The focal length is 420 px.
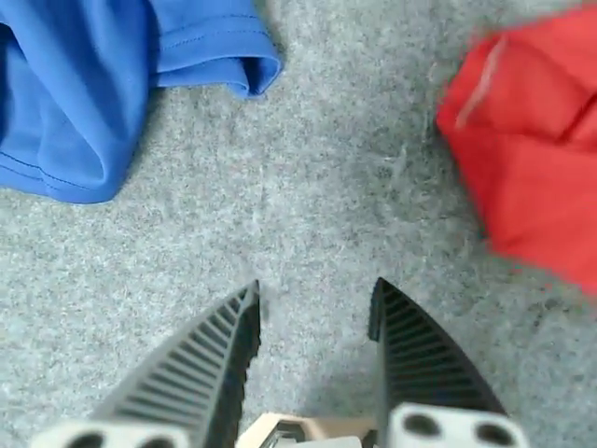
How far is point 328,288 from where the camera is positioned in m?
0.228

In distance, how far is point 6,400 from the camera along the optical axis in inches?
9.47

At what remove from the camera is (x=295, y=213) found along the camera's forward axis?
0.223 metres

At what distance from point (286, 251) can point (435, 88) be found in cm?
11.4

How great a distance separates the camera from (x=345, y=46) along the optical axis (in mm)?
213

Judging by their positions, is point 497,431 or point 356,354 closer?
point 497,431

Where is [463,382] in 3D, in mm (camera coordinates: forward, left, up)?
(87, -34, -32)

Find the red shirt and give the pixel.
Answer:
(532, 140)

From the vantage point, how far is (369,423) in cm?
23.6

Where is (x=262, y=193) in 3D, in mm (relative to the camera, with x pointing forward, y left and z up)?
(222, 18, 16)

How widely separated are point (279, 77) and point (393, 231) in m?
0.100

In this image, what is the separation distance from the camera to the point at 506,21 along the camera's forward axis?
0.211m

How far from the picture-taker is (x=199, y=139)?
0.220 meters

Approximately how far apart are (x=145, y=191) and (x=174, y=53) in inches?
2.81

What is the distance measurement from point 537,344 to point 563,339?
0.049 ft

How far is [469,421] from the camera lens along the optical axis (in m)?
0.074

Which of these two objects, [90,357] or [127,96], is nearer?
[127,96]
